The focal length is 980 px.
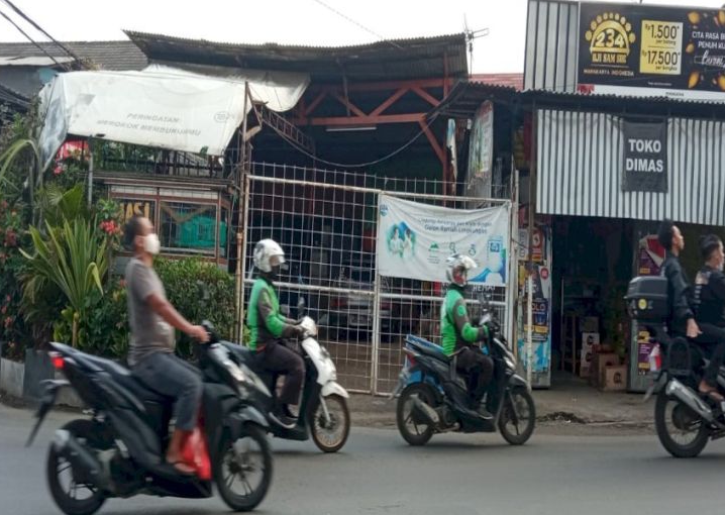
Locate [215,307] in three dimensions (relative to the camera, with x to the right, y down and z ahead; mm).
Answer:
(-1738, 591, 11638)

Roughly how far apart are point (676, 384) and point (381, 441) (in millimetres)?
2928

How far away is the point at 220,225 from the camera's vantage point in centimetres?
1279

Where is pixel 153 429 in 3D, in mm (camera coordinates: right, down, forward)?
(-1293, 1067, 6097)

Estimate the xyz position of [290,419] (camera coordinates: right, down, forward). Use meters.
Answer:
(-0.63, 1.41, 8.56)

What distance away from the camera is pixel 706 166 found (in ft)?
42.9

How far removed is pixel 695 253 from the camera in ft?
46.8

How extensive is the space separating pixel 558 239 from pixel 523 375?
2.99 metres

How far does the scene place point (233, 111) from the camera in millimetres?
13083

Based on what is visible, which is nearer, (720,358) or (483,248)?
(720,358)

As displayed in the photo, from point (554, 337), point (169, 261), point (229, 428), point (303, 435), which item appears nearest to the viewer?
point (229, 428)

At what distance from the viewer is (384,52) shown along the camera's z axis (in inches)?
669

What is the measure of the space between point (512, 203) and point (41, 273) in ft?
19.5

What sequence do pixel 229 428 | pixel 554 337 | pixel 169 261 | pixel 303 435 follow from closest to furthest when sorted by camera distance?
pixel 229 428 → pixel 303 435 → pixel 169 261 → pixel 554 337

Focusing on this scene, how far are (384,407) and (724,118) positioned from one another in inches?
235

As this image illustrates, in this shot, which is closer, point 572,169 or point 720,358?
point 720,358

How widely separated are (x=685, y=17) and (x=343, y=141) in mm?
7788

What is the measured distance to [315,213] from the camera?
12936mm

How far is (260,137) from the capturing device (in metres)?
19.0

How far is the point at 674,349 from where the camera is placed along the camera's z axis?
28.6 ft

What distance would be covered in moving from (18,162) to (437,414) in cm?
723

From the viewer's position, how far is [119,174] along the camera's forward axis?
12701 millimetres

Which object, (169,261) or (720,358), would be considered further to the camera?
(169,261)
